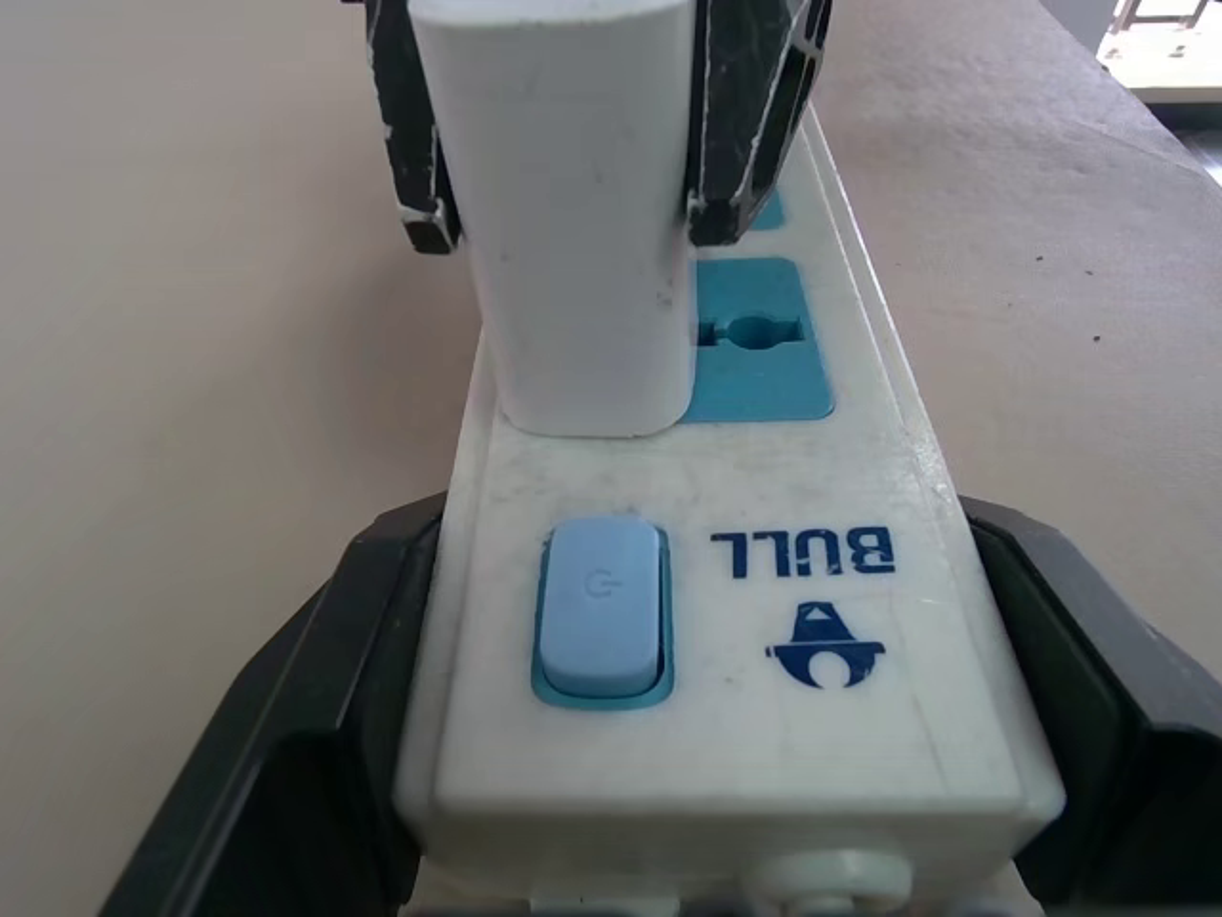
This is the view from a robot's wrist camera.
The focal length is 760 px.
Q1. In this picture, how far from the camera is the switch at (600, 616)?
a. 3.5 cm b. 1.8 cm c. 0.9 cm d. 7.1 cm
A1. d

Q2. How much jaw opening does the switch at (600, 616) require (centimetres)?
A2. 1.1 cm

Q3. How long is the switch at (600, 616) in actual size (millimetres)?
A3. 18 mm

